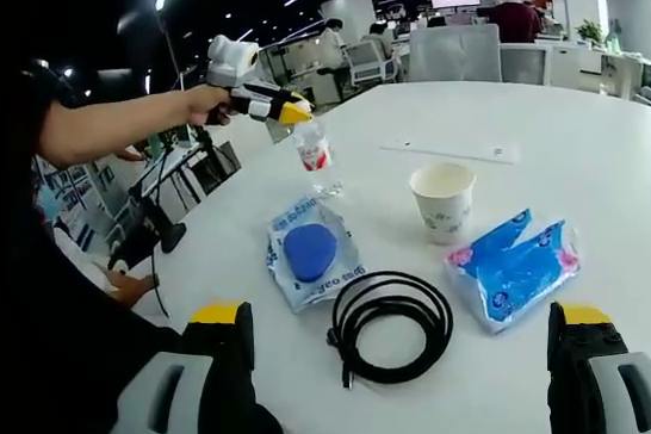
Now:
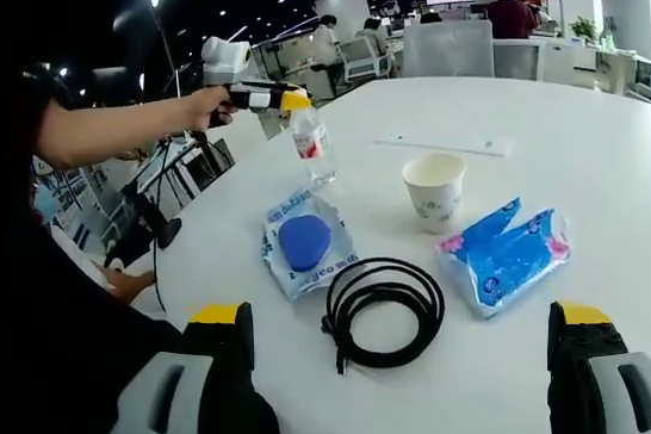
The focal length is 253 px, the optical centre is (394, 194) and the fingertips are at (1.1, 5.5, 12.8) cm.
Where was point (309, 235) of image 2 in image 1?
[314, 245]
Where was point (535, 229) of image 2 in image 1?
[546, 241]
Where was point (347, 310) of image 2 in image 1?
[353, 324]
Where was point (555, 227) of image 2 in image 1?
[564, 238]
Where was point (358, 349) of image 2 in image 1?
[364, 364]
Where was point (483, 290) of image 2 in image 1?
[492, 305]
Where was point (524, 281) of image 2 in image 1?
[533, 295]
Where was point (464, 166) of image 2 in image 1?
[474, 177]
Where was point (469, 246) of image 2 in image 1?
[478, 260]
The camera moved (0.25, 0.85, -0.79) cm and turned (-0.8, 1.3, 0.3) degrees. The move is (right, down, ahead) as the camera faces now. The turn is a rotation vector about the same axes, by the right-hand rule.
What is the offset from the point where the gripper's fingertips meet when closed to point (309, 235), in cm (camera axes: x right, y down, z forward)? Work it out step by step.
Same point in image 1: (314, 245)
Lens distortion: small
Without the rotation = (314, 245) rotated by (0.8, -1.3, -0.3) degrees = (308, 242)
Shift in y = 242 - 235 = 7 px, too small to triangulate
Depth by eye ≈ 35.6 cm
Right of the camera ≈ -12.6 cm
Down from the camera ≈ 6.1 cm
Offset = (right, down, depth) - fingertips = (-12.6, 6.1, 35.6) - (1.1, 5.5, 12.8) = (-13.7, 0.6, 22.8) cm
Between the fingers? no
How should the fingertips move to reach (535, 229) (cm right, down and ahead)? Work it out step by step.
Same point in image 1: (546, 241)
Lens distortion: too large to triangulate
Depth by eye ≈ 25.0 cm
Right of the camera ≈ 15.8 cm
Down from the camera ≈ 3.9 cm
Offset = (right, down, depth) - fingertips = (15.8, 3.9, 25.0) - (1.1, 5.5, 12.8) = (14.7, -1.6, 12.2) cm
Between the fingers? no
